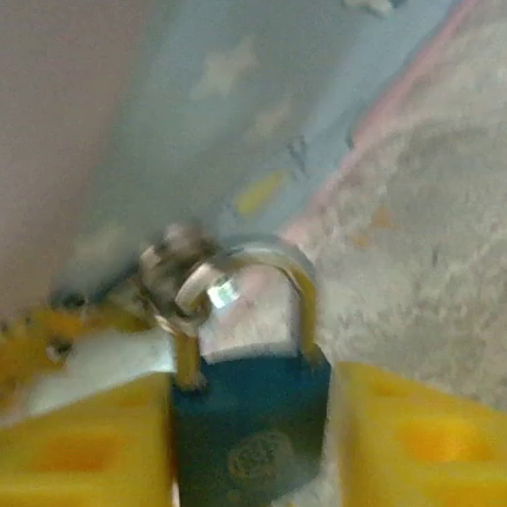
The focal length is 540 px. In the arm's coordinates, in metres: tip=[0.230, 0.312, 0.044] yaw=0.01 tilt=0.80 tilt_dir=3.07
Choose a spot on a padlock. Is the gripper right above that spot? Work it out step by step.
Padlock: at (247, 411)
Spot straight below the gripper: (257, 393)
Gap right in the picture ≈ 0.007 m
Gap up in the picture ≈ 0.007 m (measured in the arm's xy plane; from this camera angle, the point appears below the landing spot)
Picture right, in the arm's axes = (cos(yaw), sin(yaw)) = (cos(0.01), sin(0.01)) = (1.000, 0.010)
Picture up, in the arm's axes = (-sin(yaw), cos(yaw)) = (-0.010, 1.000)
Move = gap right * picture right + gap up * picture up = 0.007 * (1.000, 0.010) + 0.007 * (-0.010, 1.000) = (0.007, 0.007) m
Target = tip + move = (0.230, 0.312) + (0.007, 0.007) = (0.237, 0.319) m
Length of the move = sqrt(0.007^2 + 0.007^2) = 0.010 m
Lined up (within 0.02 m)? 0.010 < 0.02, so yes
